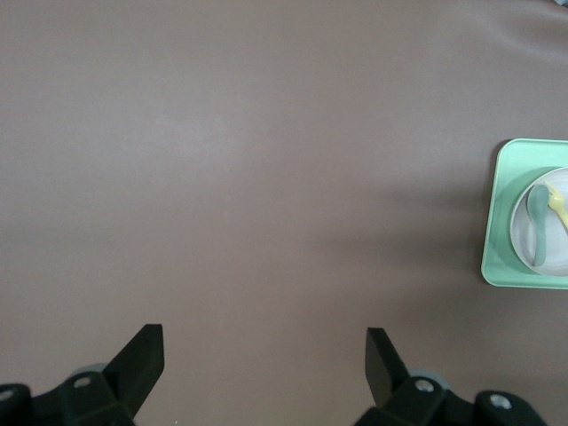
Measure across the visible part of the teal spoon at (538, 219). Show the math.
Actual span ≈ 14.6 cm
Edges: (538, 185), (538, 265)
Apparent span = 265 − 185 = 80 px
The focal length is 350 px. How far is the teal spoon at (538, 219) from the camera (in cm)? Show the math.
Depth = focal length × actual span ÷ apparent span = 350 × 14.6 ÷ 80 = 63.9 cm
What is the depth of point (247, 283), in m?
0.64
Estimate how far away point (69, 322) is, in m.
0.65
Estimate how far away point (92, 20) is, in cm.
56.8
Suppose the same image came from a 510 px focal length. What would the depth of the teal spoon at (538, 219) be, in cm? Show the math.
Depth = focal length × actual span ÷ apparent span = 510 × 14.6 ÷ 80 = 93.1 cm
